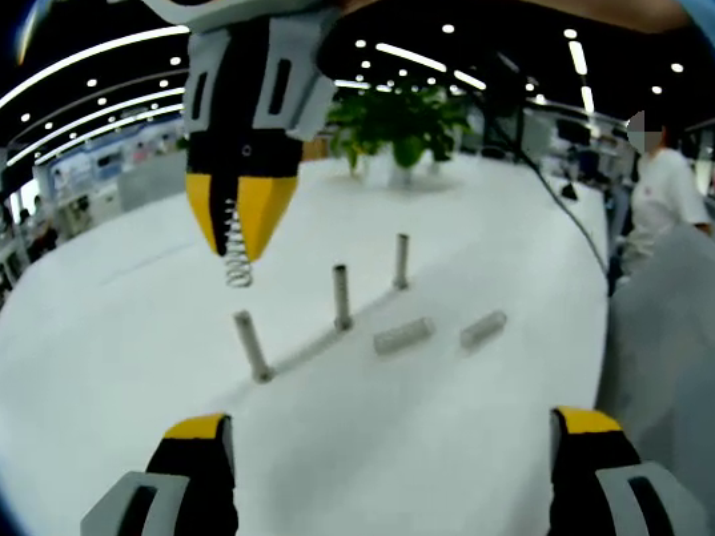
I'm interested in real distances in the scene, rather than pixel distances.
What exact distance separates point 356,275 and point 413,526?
257mm

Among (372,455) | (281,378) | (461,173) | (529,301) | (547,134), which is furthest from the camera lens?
(547,134)

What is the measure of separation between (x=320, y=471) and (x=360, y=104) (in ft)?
2.41

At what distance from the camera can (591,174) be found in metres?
3.22

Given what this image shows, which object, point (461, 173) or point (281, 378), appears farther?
point (461, 173)

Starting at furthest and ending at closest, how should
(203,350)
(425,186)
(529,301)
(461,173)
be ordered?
(461,173) > (425,186) > (529,301) > (203,350)

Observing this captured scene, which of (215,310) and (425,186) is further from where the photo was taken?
(425,186)

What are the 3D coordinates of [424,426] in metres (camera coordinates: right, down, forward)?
(0.040, 0.099, 0.154)

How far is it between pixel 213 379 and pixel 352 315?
0.444 ft

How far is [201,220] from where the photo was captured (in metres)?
0.13

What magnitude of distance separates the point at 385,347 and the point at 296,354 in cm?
7.2

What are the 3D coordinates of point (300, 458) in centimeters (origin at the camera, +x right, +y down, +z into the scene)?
(-3.7, 11.1, 13.7)

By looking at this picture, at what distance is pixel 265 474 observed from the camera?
0.13 m

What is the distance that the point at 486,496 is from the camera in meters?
0.10

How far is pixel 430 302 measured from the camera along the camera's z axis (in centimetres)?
27.3

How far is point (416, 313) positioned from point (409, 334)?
0.04m

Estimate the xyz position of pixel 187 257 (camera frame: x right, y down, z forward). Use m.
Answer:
(-0.265, -0.020, 0.383)

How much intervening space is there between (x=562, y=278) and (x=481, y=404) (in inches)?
9.80

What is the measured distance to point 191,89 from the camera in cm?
11.0

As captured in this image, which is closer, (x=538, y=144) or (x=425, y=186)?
(x=425, y=186)

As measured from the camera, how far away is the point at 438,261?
0.35 meters

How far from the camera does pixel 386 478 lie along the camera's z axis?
12.5 centimetres

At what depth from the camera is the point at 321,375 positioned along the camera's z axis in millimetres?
196
